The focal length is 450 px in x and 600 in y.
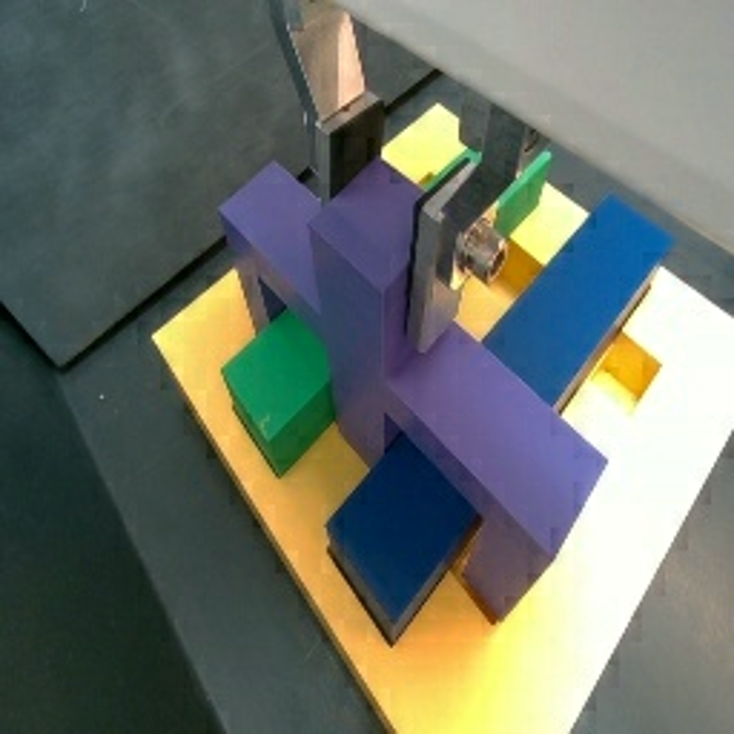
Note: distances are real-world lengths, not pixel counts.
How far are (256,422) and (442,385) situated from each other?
83mm

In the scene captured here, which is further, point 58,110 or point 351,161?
point 58,110

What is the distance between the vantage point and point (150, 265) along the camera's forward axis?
0.32 meters

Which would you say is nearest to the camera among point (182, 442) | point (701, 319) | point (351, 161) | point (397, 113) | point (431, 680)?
point (351, 161)

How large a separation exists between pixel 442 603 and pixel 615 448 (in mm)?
97

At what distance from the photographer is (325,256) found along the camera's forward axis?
0.13m

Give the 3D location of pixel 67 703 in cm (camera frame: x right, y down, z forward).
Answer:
(-9.7, 8.4, 14.9)

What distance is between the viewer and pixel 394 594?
0.15 meters

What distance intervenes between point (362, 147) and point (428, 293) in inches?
1.76

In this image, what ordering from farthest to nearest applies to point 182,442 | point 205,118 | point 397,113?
point 397,113, point 205,118, point 182,442

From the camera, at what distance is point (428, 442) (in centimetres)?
14.5

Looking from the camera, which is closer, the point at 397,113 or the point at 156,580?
the point at 156,580

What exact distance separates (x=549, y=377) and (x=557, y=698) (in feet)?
0.30

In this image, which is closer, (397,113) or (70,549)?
(70,549)

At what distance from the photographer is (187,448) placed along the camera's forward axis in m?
0.27

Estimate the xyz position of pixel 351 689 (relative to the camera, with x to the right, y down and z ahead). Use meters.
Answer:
(-0.003, 0.114, 0.213)

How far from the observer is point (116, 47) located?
0.30m

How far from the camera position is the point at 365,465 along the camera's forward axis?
20.7cm

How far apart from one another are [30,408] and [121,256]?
0.325 feet

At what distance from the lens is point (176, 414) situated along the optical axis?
0.28m

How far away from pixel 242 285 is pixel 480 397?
0.12 m

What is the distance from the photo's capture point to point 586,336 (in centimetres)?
19.8

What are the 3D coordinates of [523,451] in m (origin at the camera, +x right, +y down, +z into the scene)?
(0.049, 0.018, 0.134)
